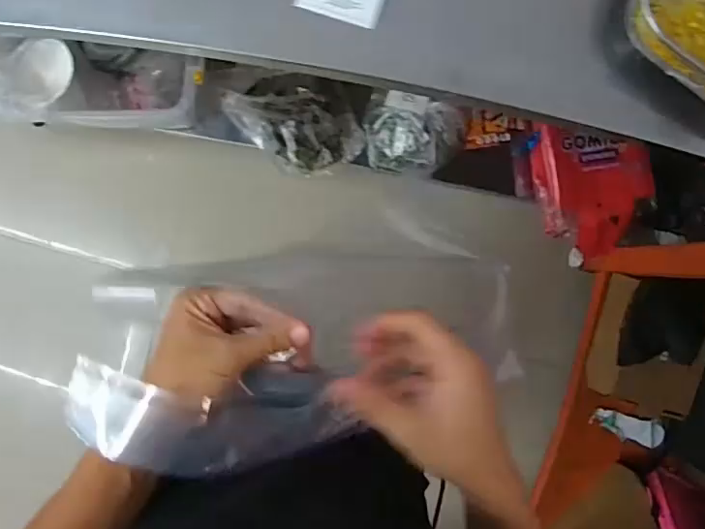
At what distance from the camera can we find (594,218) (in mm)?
1219

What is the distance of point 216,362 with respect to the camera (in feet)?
1.229

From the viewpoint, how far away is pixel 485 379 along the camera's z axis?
37.0 cm

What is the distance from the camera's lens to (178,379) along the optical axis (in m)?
0.375

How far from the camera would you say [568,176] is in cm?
117.6

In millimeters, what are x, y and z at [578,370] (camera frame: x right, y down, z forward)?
(513, 245, 1260)

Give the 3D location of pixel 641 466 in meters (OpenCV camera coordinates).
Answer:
(0.714, 0.497, 1.264)

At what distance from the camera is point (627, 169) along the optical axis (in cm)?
116.5

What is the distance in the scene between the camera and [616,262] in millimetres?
1173

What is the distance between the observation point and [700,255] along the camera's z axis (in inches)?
49.68

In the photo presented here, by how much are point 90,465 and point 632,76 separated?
684 mm

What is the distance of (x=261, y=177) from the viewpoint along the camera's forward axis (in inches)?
48.72

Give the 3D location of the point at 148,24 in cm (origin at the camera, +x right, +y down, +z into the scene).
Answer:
(-36.6, -43.9, 98.1)
